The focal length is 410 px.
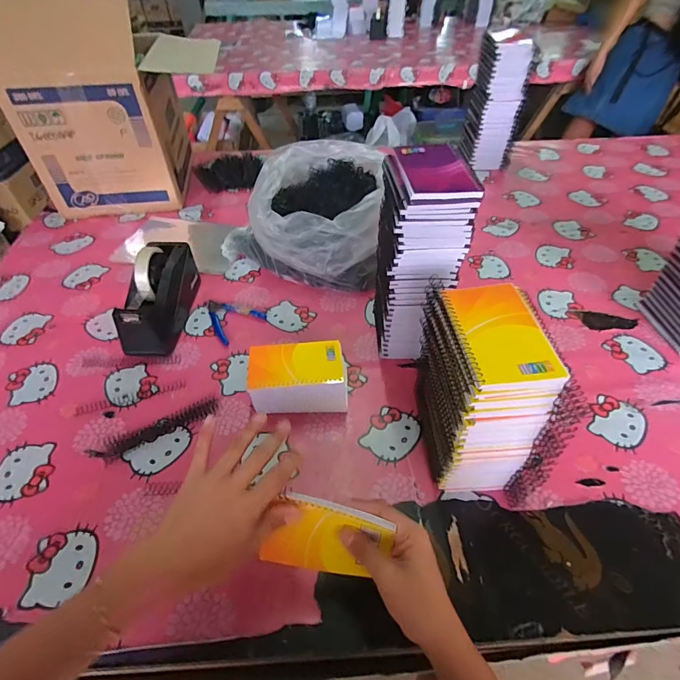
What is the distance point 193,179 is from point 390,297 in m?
0.836

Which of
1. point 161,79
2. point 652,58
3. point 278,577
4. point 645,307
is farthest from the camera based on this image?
point 652,58

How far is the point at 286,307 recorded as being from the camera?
2.476 ft

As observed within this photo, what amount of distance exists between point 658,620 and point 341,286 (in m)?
0.620

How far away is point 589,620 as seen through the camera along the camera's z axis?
0.418 m

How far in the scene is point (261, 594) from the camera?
1.425 ft

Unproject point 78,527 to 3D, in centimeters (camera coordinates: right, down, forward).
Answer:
(-31.3, 22.5, 48.6)

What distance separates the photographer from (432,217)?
47.4cm

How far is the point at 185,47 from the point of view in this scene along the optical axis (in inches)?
36.68

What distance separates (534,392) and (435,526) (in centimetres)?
21.6

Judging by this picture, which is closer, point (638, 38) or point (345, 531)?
point (345, 531)

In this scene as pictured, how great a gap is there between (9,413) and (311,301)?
50.4cm

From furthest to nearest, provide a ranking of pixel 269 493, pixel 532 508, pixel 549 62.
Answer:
pixel 549 62 → pixel 532 508 → pixel 269 493

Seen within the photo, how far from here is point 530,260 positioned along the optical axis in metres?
0.854

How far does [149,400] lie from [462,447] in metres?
0.455

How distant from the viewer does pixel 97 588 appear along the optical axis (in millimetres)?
333

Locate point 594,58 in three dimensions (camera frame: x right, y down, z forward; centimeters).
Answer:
(123.3, -136.3, 200.2)

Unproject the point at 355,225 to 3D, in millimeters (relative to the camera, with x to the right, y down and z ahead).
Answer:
(26, -197, 709)

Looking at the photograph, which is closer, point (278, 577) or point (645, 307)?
point (278, 577)

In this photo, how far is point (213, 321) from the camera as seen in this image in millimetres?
729

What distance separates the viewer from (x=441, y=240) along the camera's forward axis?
0.498 meters

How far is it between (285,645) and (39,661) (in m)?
0.212
